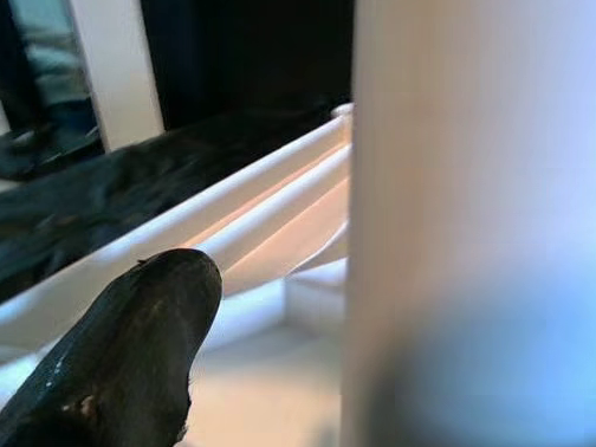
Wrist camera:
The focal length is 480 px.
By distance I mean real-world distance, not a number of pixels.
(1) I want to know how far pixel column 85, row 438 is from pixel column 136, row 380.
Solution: About 9 millimetres.
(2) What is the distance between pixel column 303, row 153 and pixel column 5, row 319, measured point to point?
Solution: About 276 millimetres.
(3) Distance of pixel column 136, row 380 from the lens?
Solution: About 65 millimetres.
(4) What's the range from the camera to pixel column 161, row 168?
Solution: About 444 millimetres.
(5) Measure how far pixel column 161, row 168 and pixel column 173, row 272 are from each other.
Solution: About 381 millimetres.
